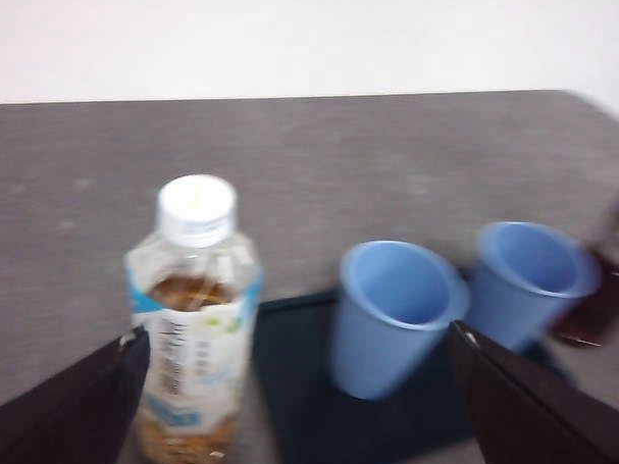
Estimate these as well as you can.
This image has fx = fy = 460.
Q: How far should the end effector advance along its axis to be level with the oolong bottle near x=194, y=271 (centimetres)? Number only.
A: 8.2
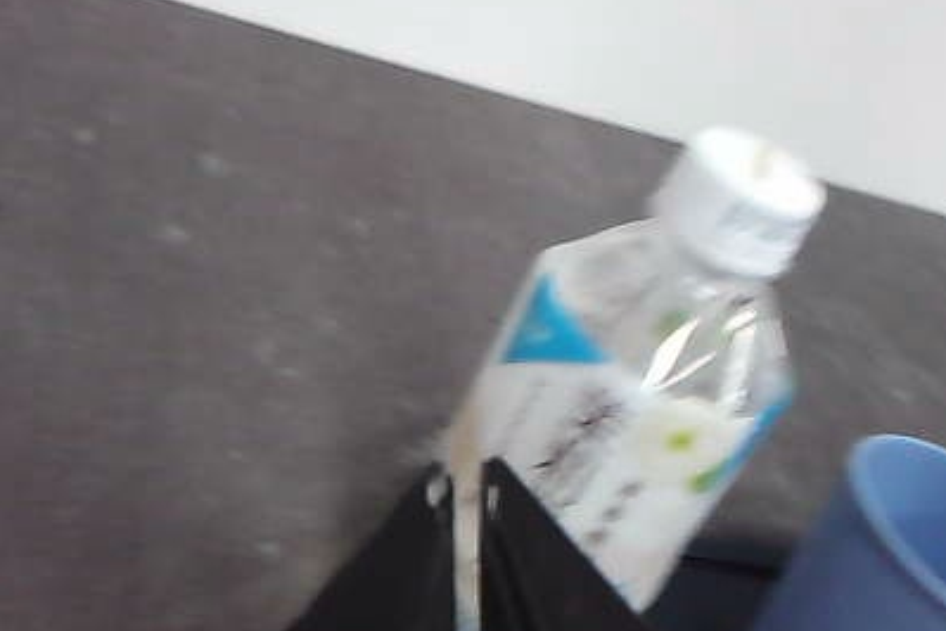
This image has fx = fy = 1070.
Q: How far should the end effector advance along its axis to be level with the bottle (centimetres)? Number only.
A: 9.0
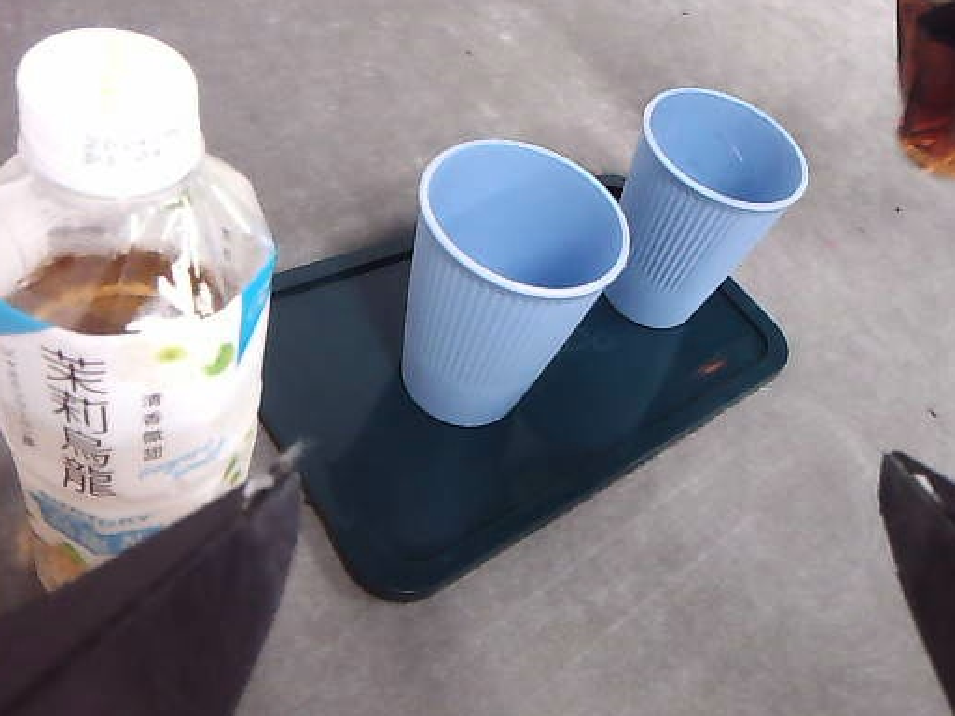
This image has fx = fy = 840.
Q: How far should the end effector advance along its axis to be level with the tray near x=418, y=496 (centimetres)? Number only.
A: 19.0
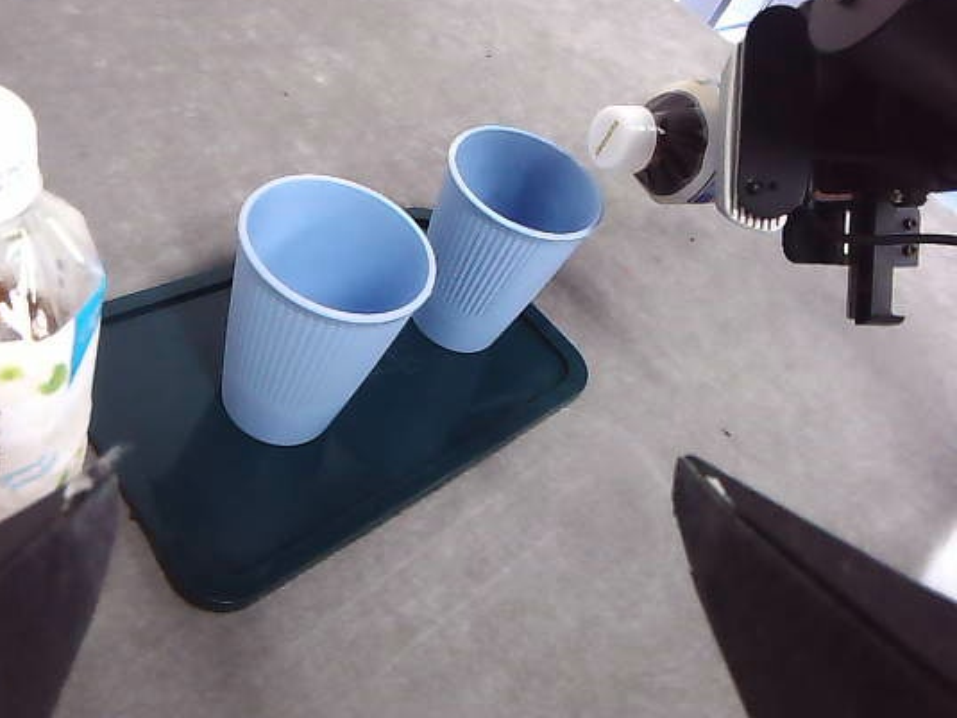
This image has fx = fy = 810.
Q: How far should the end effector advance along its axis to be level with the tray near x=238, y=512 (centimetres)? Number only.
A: 19.2
